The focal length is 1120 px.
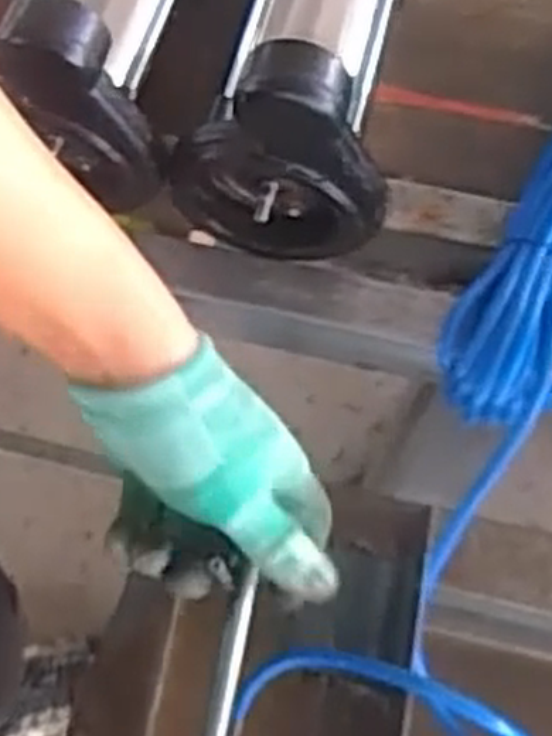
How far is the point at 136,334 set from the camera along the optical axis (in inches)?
18.65

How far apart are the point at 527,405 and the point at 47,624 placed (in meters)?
0.909

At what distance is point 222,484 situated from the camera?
1.611 feet

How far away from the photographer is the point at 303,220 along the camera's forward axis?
655mm

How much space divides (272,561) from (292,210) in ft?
0.754

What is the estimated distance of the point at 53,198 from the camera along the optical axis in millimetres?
439

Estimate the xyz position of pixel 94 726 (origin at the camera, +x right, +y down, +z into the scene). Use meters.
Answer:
(-0.090, 0.172, 0.573)

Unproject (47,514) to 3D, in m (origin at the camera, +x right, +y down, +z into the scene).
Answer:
(-0.279, 0.175, 1.385)

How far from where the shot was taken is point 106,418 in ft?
1.621

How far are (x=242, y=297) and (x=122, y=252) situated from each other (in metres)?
0.211

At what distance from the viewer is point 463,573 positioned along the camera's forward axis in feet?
2.002

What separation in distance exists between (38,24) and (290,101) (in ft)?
0.430

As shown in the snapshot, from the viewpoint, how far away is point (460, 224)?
67.4cm

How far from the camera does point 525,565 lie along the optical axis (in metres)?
0.618

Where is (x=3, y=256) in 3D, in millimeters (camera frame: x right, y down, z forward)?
(-110, -44, 442)

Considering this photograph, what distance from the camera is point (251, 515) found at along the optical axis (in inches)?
19.65
